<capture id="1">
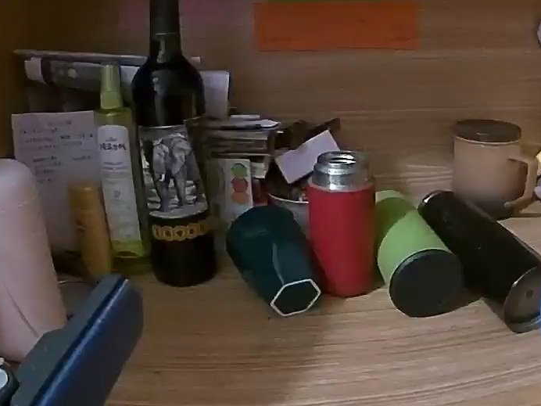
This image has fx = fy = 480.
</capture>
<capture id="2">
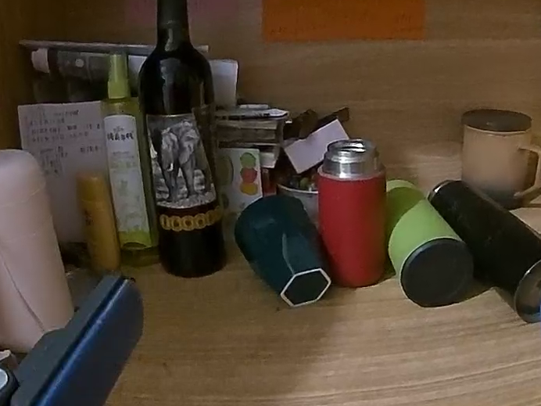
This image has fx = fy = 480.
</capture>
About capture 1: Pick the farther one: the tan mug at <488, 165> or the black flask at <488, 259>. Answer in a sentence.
I think the tan mug.
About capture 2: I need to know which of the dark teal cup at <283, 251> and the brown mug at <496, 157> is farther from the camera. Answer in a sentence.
The brown mug is further.
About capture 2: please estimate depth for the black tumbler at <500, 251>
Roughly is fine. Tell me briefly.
15 inches or so.
